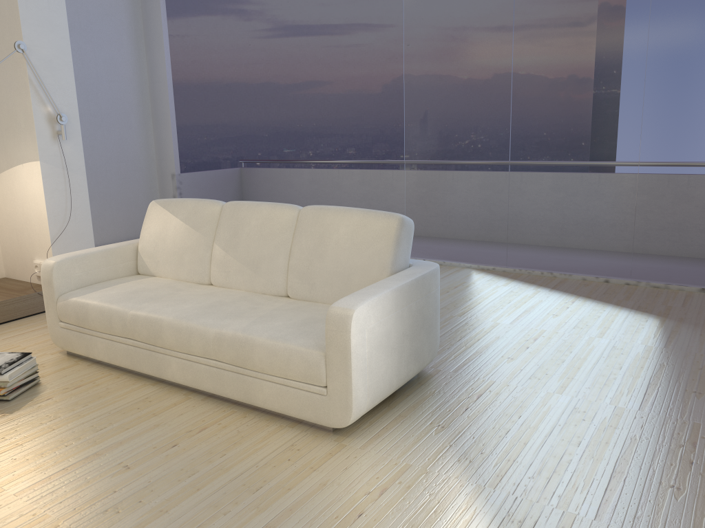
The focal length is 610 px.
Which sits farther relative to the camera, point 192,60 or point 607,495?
point 192,60

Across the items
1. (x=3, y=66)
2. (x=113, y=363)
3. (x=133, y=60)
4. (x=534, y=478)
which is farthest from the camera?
(x=133, y=60)

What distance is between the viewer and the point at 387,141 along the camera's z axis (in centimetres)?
1092

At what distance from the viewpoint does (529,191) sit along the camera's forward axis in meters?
5.08

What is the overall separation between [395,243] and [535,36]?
9.22 feet

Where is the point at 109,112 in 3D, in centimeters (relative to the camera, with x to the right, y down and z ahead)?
(-273, -171, 686)

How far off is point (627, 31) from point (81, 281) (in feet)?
13.5

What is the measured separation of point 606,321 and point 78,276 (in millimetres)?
3279

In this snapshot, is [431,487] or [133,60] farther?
[133,60]

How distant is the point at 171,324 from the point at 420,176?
10.6 ft

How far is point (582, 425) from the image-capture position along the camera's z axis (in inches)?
101

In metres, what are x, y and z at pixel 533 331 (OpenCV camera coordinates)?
(1.11, 0.42, 3.76)

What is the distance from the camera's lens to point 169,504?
2.11 metres

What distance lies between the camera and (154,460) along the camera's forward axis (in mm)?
2399

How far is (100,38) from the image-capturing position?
6.68 meters

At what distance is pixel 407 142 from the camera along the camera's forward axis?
5598 mm

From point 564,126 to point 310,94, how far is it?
6508 millimetres

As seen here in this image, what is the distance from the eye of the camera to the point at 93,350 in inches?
133

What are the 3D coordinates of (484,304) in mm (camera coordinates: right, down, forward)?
(938, 291, 4343)

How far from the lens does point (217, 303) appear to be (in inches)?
124

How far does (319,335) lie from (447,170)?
317 centimetres

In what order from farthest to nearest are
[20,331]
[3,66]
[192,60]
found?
[192,60], [3,66], [20,331]

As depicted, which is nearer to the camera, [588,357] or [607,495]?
[607,495]
